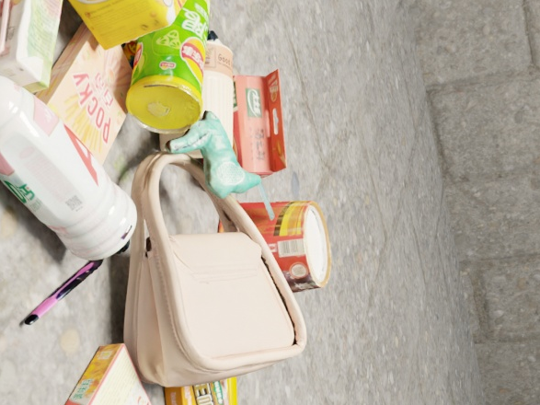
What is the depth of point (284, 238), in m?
1.006
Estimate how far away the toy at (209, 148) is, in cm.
84.2
